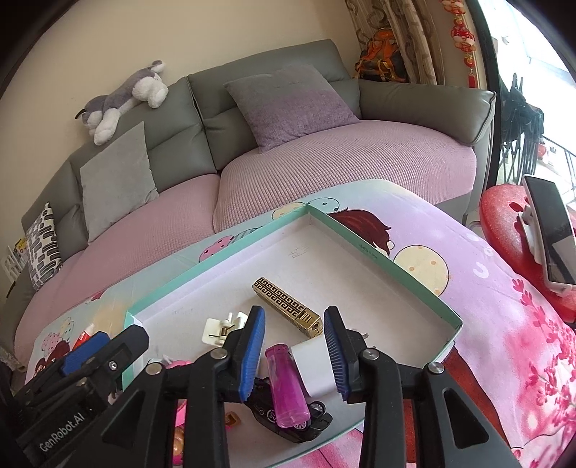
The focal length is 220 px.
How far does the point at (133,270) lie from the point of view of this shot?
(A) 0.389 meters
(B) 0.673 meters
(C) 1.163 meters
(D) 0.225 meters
(A)
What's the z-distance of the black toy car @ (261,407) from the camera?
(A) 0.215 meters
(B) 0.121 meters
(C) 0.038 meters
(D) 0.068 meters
(B)
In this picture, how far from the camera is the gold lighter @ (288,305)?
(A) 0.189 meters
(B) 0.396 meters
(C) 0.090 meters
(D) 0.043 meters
(A)
